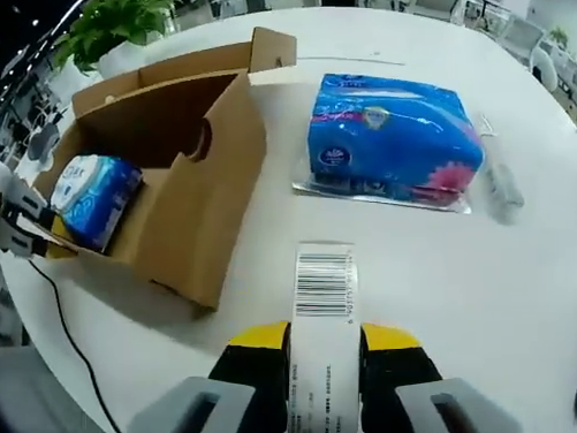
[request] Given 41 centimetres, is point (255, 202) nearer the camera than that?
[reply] Yes
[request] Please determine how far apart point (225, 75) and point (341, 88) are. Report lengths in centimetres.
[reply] A straight line from point (225, 75) to point (341, 88) would be 9.3 centimetres long.
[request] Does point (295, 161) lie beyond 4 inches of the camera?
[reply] Yes
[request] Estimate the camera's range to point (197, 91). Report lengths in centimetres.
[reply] Point (197, 91) lies at roughly 17.6 centimetres from the camera.
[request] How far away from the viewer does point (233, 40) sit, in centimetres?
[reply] From where the picture was taken, point (233, 40) is about 49.2 centimetres away.
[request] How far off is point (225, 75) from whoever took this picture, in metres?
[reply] Point (225, 75) appears at a camera distance of 0.160 metres.
